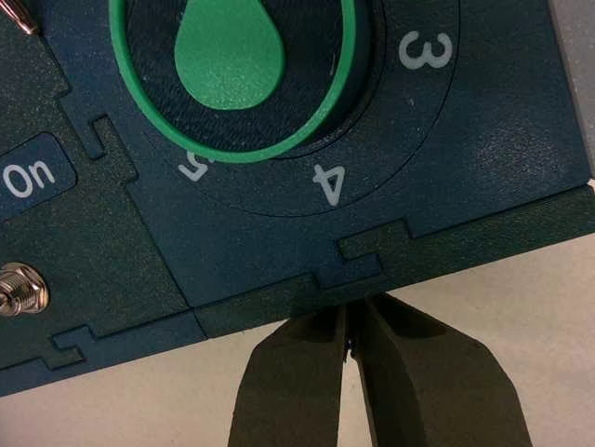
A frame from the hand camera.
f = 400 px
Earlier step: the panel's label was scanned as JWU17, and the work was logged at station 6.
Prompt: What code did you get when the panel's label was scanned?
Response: The panel's label was scanned as JWU17.

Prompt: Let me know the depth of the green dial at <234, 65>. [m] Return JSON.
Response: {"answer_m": 0.07}

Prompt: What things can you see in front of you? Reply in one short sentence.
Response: I can see a dark blue and green panel with a numbered dial, an 'On' label and metal fittings, plus dark gripper fingers over a pale surface.

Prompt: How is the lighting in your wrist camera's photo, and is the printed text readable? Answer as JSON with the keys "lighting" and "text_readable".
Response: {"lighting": "dim on the panel, brighter on the pale surface", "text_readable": true}

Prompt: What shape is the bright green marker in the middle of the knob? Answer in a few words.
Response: Like a teardrop

